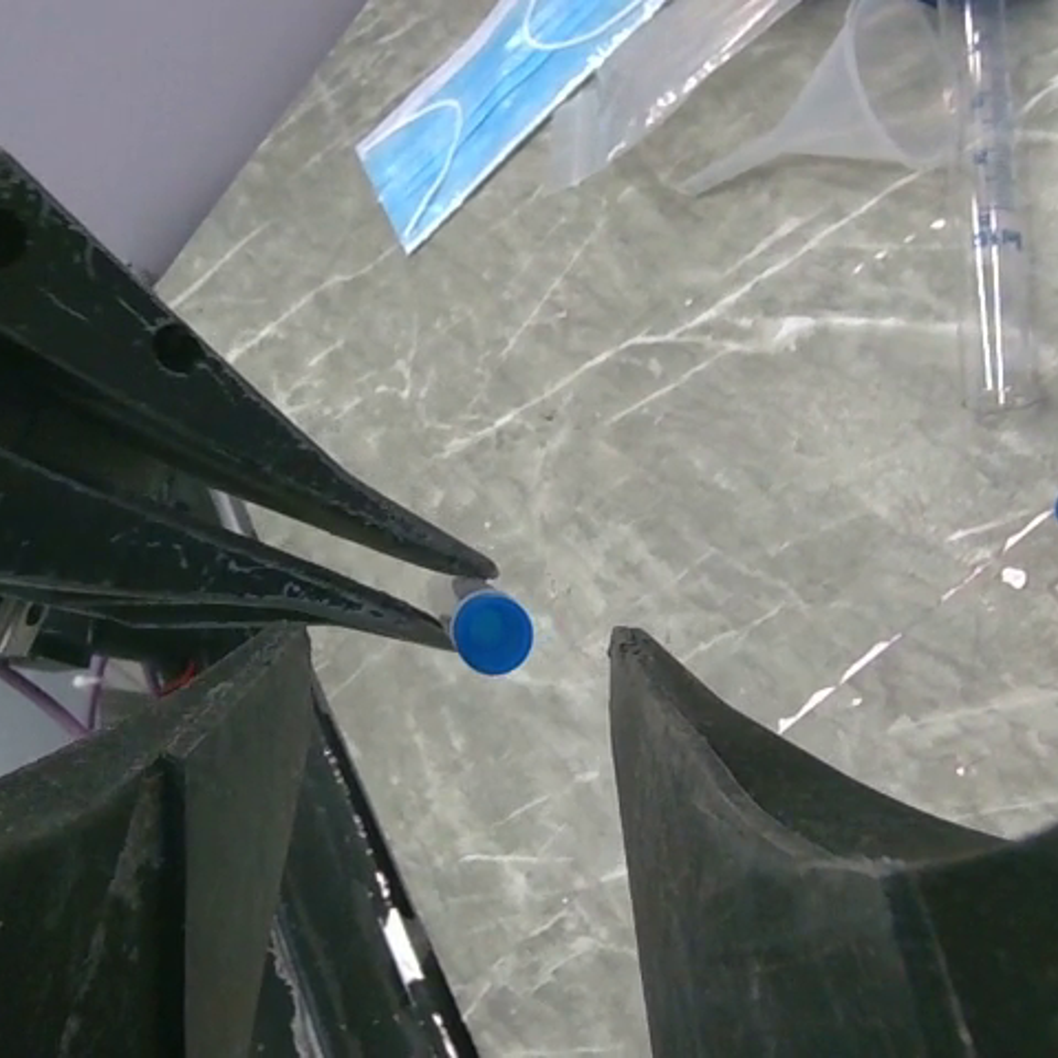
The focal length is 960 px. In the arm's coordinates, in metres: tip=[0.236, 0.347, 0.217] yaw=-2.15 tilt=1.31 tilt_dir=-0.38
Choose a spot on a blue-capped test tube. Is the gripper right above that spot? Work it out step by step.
Blue-capped test tube: at (479, 611)
Spot straight below the gripper: (873, 771)
Gap right in the picture ≈ -0.001 m
Gap up in the picture ≈ 0.007 m
Picture right, in the arm's axes = (cos(yaw), sin(yaw)) = (cos(-2.15), sin(-2.15)) = (-0.547, -0.837)
Picture up, in the arm's axes = (-sin(yaw), cos(yaw)) = (0.837, -0.547)
Move = gap right · picture right + gap up · picture up = -0.001 · (-0.547, -0.837) + 0.007 · (0.837, -0.547) = (0.006, -0.003) m
Target = tip + move = (0.236, 0.347) + (0.006, -0.003) = (0.242, 0.344) m
Distance to move = √(0.006² + (-0.003)²) = 0.007 m
Lined up (within 0.02 m)? 0.007 < 0.02, so yes
